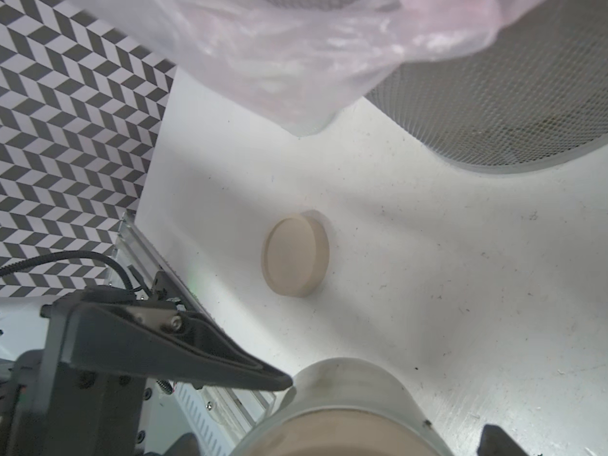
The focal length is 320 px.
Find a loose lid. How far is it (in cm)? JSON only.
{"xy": [297, 255], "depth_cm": 32.6}
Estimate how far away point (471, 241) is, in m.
0.239
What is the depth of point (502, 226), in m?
0.228
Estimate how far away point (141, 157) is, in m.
0.618
